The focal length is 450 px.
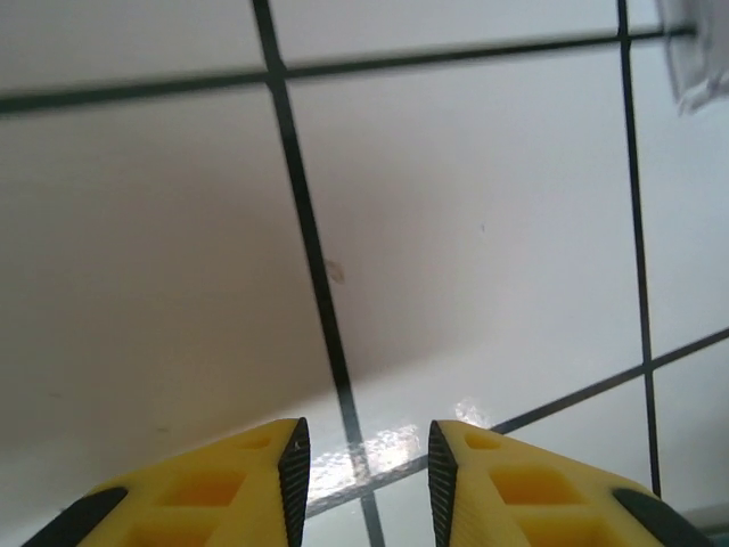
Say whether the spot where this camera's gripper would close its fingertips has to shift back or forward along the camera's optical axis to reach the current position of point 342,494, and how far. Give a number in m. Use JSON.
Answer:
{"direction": "forward", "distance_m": 0.018}

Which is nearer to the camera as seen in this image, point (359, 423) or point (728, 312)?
point (359, 423)

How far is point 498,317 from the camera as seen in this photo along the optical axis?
12.2cm

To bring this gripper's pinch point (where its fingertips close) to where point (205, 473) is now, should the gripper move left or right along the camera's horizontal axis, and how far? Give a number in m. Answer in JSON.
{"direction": "left", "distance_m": 0.026}

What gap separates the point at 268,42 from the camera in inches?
3.68

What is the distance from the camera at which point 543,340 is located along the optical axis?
0.421ft

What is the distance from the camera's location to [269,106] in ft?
0.312

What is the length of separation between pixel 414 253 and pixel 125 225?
6.4 centimetres

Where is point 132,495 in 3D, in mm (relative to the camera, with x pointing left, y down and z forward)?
(32, 30, 62)

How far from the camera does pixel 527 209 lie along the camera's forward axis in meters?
0.121

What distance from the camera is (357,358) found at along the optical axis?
109mm

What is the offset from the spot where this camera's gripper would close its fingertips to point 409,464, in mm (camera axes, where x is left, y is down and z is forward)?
(-11, 15, 24)

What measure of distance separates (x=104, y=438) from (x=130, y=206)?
48mm

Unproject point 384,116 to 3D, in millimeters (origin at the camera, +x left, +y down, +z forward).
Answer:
(-5, -37, 104)

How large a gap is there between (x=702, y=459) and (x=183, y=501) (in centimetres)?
17.6

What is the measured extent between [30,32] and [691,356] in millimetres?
199

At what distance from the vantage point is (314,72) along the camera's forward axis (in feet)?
0.320

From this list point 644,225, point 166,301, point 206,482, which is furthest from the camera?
point 644,225

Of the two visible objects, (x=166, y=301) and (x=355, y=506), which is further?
(x=355, y=506)

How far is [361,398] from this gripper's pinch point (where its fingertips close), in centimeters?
1.8

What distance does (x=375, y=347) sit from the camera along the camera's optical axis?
110 mm

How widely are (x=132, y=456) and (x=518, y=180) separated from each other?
113mm

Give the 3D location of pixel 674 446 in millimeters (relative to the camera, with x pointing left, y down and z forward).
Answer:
(-108, 58, 153)

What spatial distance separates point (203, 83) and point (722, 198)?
16.2 cm

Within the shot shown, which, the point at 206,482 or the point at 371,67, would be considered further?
the point at 371,67

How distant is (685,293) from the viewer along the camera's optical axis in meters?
0.146

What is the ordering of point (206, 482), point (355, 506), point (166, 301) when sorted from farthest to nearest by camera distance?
point (355, 506) → point (166, 301) → point (206, 482)
